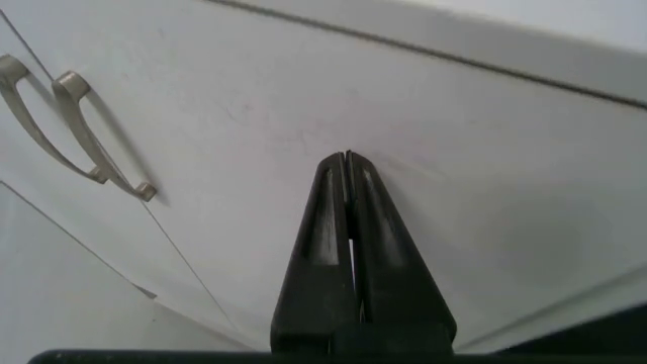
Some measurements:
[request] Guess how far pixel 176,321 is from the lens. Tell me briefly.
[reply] Close to 83.7 cm.
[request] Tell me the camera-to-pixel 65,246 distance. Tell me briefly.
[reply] It's about 97.0 cm away.
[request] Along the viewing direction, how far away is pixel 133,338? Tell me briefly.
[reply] About 82.3 cm.
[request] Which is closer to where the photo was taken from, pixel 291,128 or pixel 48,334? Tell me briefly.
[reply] The nearer one is pixel 291,128.
